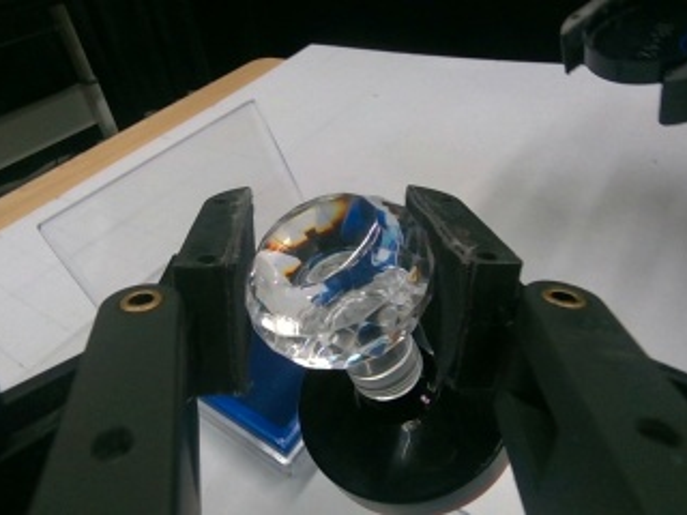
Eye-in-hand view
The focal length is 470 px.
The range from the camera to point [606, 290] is 261 millimeters.
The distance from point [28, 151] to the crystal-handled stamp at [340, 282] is 1838 millimeters.
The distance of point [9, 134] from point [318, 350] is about 1815 millimeters.
